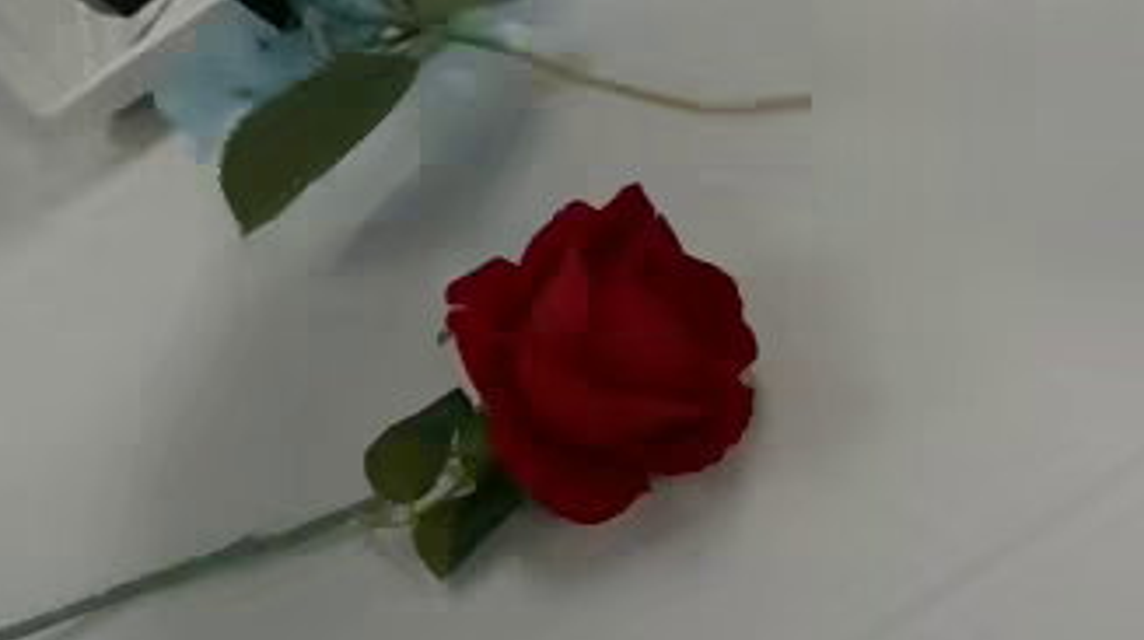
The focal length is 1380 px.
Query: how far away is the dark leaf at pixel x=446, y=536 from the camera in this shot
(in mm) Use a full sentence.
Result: The dark leaf at pixel x=446, y=536 sits 441 mm from the camera.
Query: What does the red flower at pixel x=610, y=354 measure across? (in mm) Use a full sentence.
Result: The red flower at pixel x=610, y=354 is approximately 86 mm in width.
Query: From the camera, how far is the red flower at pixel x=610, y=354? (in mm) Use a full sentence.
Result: The depth of the red flower at pixel x=610, y=354 is 396 mm.
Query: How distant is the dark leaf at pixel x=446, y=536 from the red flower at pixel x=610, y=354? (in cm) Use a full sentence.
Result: The Euclidean distance from the red flower at pixel x=610, y=354 to the dark leaf at pixel x=446, y=536 measures 9.2 cm.
